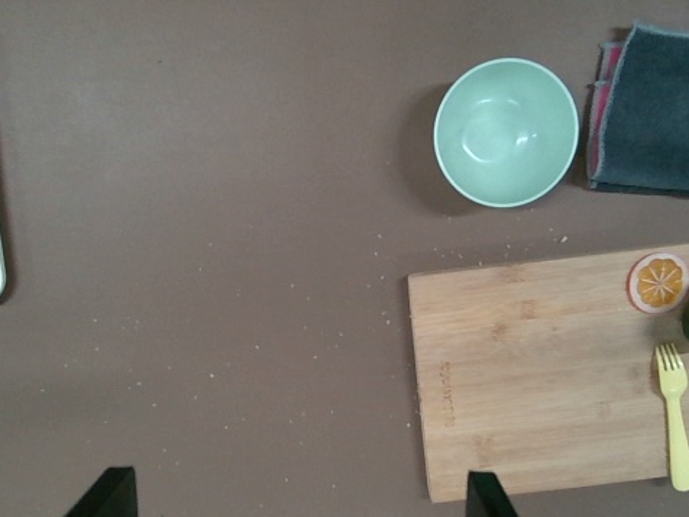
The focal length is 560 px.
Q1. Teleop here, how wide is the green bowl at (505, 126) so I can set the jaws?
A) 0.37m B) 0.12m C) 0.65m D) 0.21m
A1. B)

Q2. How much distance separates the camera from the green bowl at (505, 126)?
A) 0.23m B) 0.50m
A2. B)

